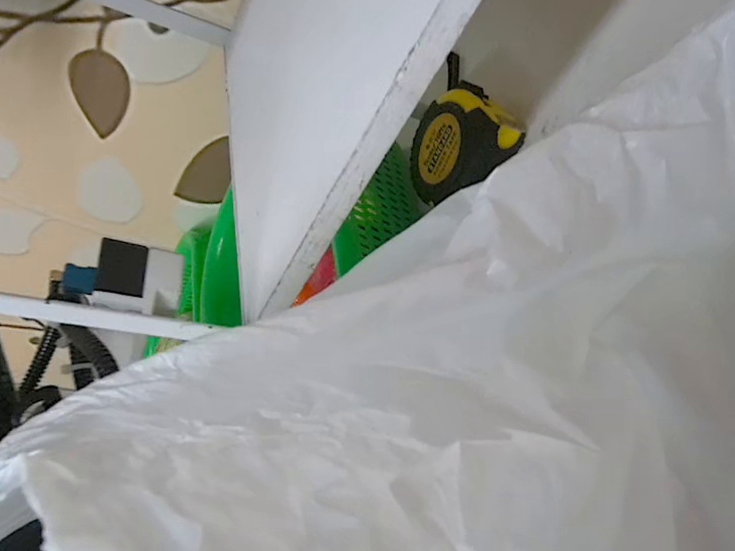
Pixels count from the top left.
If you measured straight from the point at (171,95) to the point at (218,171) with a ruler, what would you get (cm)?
My estimate is 9 centimetres.
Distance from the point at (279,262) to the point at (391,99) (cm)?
approx 9 centimetres
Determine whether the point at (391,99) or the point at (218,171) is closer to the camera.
The point at (391,99), by the look of it.
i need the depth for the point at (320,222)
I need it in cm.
26 centimetres, roughly.
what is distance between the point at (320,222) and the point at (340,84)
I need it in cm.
Estimated: 5 centimetres.
